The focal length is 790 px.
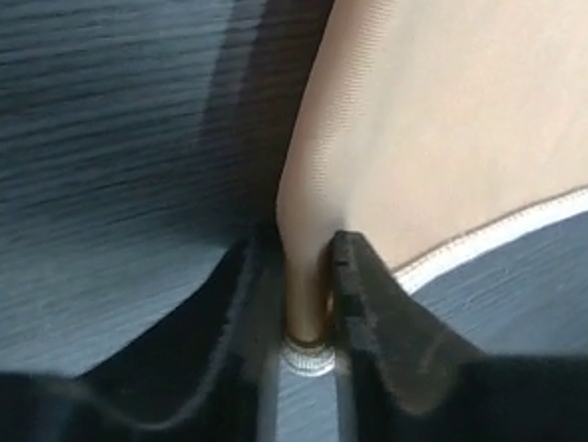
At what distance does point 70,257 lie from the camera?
0.13 meters

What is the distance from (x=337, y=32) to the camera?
5.09 inches

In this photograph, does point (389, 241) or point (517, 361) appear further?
point (389, 241)

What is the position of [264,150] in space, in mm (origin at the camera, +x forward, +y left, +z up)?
(140, 5, 13)

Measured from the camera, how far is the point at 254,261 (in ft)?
0.40

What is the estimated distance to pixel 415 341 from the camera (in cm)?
8.9

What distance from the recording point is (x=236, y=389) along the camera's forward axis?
0.257 feet

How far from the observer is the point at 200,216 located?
5.55 inches

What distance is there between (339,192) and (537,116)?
0.06 m

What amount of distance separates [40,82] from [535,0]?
10.3cm

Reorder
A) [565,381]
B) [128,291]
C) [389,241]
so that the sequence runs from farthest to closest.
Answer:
[389,241]
[128,291]
[565,381]

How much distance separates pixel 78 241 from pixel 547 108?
117mm

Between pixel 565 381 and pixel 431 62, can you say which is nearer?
pixel 565 381

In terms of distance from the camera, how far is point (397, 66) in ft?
0.46

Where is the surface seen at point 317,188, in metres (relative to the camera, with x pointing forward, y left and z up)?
(0.144, -0.005, 0.006)

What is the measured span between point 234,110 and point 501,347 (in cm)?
20.1

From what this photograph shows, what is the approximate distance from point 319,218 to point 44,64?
0.06 meters

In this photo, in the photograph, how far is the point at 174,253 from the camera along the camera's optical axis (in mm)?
143

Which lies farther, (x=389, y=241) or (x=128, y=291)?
(x=389, y=241)

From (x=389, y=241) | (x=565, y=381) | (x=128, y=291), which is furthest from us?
(x=389, y=241)

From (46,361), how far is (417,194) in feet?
0.27

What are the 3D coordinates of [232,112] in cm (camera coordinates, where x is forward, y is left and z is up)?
(12.9, 1.0, 1.8)

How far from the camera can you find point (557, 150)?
202 millimetres
